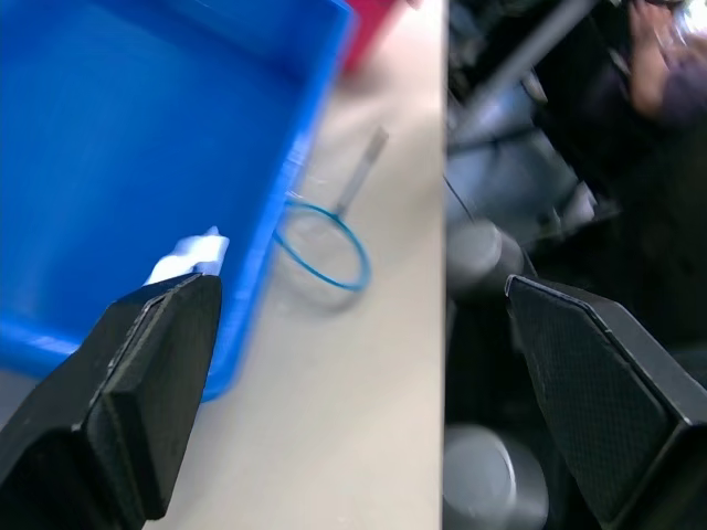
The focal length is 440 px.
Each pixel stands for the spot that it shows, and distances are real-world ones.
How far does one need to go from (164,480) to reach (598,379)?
0.07 meters

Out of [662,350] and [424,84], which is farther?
[424,84]

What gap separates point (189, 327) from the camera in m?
0.08

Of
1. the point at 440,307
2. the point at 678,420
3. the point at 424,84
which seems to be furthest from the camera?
the point at 424,84

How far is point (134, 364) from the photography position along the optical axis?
6.1 centimetres

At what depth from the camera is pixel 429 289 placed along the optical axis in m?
0.30

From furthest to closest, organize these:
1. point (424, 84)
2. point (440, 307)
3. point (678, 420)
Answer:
point (424, 84)
point (440, 307)
point (678, 420)

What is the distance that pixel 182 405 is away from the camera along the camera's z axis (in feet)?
0.25

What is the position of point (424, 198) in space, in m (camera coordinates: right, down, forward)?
(0.057, -0.053, 0.344)

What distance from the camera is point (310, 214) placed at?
0.28 m

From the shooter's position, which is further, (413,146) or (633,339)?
(413,146)

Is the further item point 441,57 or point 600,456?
point 441,57

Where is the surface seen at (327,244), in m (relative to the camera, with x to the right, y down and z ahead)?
(-0.016, -0.013, 0.281)

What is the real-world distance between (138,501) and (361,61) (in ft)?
1.30

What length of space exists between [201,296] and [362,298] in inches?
7.54

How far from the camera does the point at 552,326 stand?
8.3cm

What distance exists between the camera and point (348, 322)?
0.26 metres

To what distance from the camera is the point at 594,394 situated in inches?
2.73

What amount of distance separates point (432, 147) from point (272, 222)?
0.766 feet

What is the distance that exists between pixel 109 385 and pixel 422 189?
312 millimetres

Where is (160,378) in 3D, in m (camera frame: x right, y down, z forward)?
(-0.029, 0.017, 0.066)

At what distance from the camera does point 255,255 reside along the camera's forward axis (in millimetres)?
179
